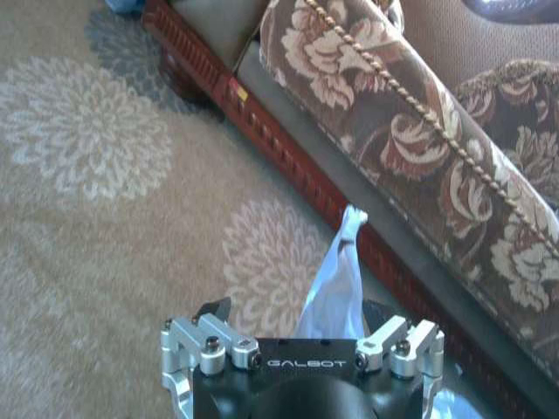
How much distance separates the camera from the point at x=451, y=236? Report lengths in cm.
About 67.7 centimeters from the camera.
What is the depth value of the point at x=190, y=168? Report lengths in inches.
Close to 29.0 inches.
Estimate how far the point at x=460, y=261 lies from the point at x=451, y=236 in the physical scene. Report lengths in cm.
Around 5.6 centimeters.
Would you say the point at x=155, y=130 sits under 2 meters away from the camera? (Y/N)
Y.
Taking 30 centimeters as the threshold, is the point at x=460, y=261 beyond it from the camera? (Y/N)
Y.
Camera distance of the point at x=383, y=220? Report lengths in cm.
About 80.7 centimeters from the camera.
